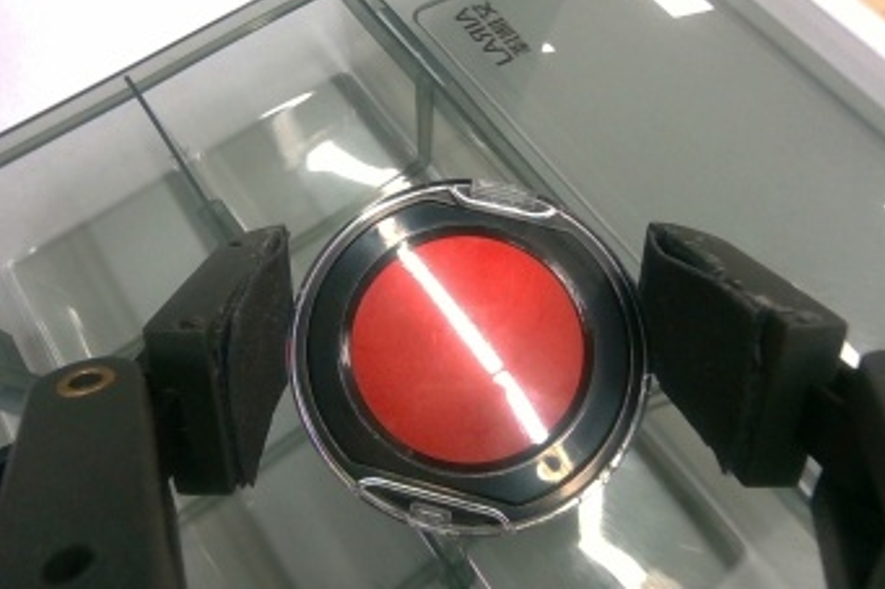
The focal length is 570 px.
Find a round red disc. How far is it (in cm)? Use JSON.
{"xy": [465, 336], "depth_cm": 8.7}
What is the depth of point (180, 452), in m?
0.069
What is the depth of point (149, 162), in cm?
18.5
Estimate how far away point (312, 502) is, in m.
0.150
